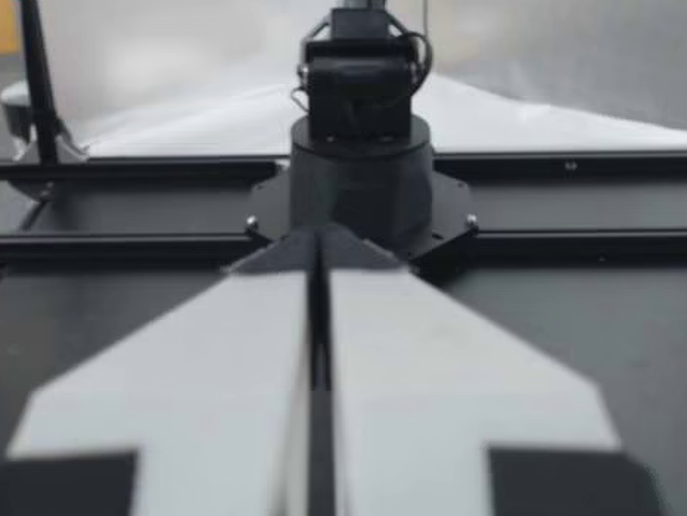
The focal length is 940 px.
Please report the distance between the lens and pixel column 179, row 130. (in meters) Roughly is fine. Its depth is about 1.12 m.
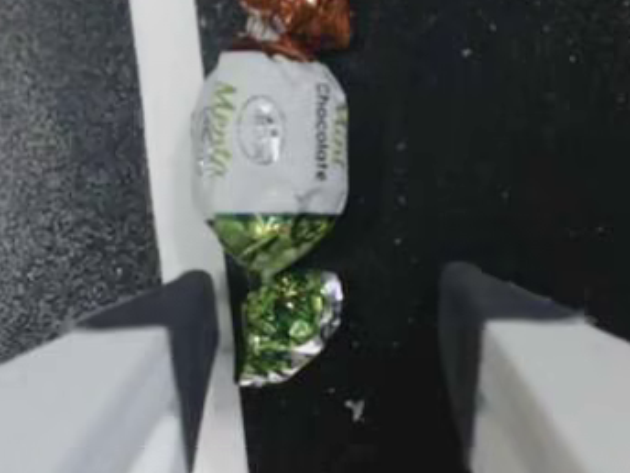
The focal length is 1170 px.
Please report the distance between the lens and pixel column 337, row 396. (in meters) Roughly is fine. Its depth is about 0.17 m.
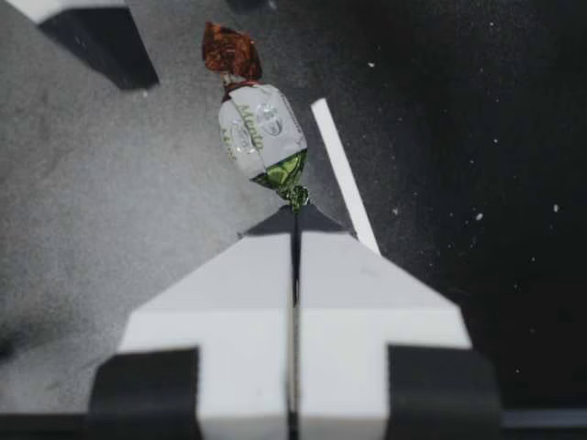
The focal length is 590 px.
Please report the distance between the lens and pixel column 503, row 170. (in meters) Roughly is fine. Its depth is about 0.32 m.
